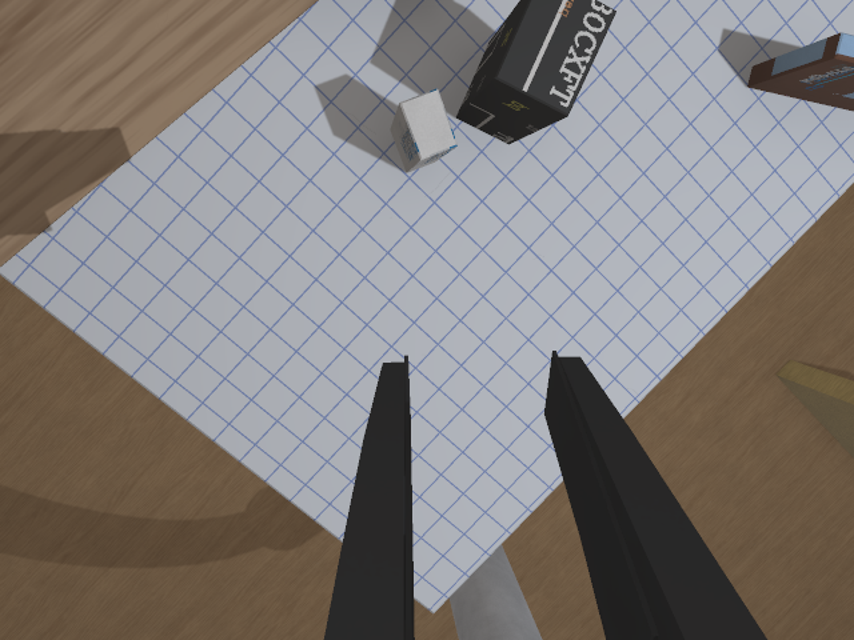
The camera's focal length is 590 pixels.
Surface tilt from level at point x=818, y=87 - 90 degrees
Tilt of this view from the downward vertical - 12 degrees
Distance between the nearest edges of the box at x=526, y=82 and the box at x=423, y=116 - 0.8 inches
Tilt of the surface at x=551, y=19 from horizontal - 0 degrees
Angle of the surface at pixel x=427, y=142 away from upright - 90 degrees
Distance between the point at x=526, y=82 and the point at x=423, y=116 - 1.8 inches
